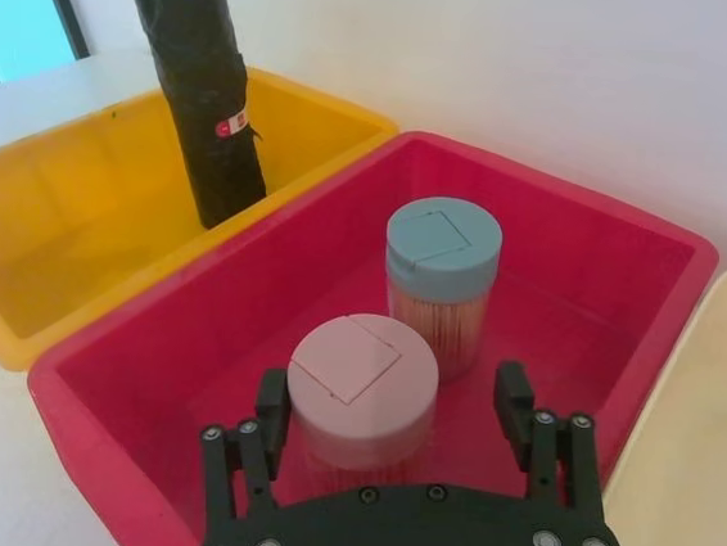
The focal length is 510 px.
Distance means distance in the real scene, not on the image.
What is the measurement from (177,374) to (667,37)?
11.71 inches

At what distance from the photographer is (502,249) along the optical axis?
0.302 meters

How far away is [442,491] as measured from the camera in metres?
0.113

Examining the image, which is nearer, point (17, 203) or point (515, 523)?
point (515, 523)

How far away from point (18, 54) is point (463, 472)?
4.111ft

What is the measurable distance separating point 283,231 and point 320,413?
118 millimetres

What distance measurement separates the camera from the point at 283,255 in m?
0.260

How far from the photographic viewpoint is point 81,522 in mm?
216

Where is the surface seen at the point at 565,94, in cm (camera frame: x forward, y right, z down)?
(30.6, 12.4, -10.9)

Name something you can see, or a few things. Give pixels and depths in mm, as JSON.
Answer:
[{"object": "pink-lidded jar", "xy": [362, 389], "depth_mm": 163}]

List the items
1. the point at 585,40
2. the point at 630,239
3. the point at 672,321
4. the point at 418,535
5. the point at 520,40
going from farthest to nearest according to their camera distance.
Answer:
the point at 520,40, the point at 585,40, the point at 630,239, the point at 672,321, the point at 418,535

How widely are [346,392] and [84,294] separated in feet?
0.730

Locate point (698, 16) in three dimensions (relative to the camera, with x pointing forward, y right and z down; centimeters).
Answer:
(24.3, 16.5, -12.6)

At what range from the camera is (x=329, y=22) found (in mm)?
395

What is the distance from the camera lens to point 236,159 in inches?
12.50

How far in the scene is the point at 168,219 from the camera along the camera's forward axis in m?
0.362

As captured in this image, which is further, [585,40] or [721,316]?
[585,40]

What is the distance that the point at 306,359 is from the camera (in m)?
0.172
